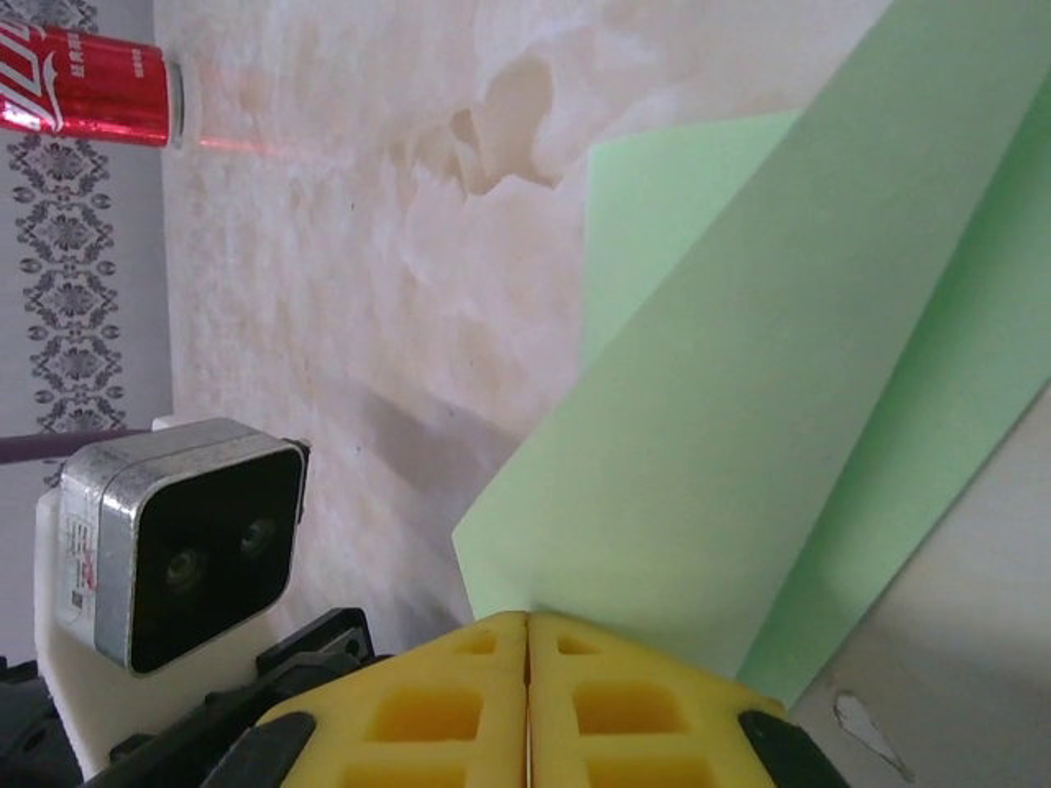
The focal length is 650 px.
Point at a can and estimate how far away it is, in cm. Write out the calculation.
Position in the image: (82, 86)
Edge pixels: (83, 137), (94, 35)
Apparent size = √((94 − 83)² + (137 − 35)²) = 103 px
Real size ≈ 6.4 cm
Distance from the camera = focal length × real size / apparent size = 650 × 6.4 / 103 = 40.4 cm
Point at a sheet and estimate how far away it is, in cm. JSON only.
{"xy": [772, 378], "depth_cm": 8.1}
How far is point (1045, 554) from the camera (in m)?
0.07
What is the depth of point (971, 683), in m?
0.08
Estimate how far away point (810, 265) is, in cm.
7.6
